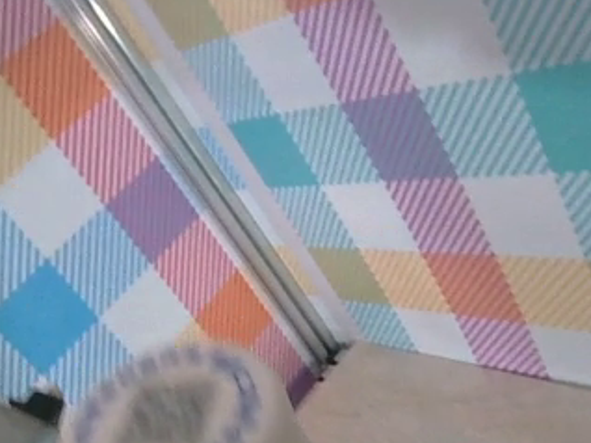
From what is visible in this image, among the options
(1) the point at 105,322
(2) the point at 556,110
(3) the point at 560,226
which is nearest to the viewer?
(2) the point at 556,110

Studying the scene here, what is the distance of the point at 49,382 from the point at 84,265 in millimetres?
130

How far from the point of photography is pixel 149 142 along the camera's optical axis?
83.7cm

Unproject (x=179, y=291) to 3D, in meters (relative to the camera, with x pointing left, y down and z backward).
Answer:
(0.138, 0.084, -0.864)

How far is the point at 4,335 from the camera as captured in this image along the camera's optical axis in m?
0.725

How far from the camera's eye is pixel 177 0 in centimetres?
70.7

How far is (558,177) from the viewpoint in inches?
22.14

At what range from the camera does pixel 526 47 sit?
1.664 feet

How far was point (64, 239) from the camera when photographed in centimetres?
77.0

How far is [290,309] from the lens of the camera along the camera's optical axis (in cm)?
96.0

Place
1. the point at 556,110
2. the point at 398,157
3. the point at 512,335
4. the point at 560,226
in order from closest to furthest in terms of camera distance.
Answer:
1. the point at 556,110
2. the point at 560,226
3. the point at 398,157
4. the point at 512,335

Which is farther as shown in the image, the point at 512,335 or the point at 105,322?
the point at 105,322

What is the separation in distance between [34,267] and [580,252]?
524 mm

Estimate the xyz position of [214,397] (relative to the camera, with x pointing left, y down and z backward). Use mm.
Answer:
(10, 22, -89)

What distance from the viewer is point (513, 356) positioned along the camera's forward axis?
751mm

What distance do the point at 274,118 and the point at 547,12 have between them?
1.027 ft

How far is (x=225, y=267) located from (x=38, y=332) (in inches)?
9.77

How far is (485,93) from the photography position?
55.5 centimetres

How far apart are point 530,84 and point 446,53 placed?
6.6 cm

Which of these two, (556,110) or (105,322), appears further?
(105,322)

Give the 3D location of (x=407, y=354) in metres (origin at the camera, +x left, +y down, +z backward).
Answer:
(-0.136, 0.162, -0.874)

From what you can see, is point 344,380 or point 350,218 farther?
point 344,380

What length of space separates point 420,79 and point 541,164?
0.373 feet
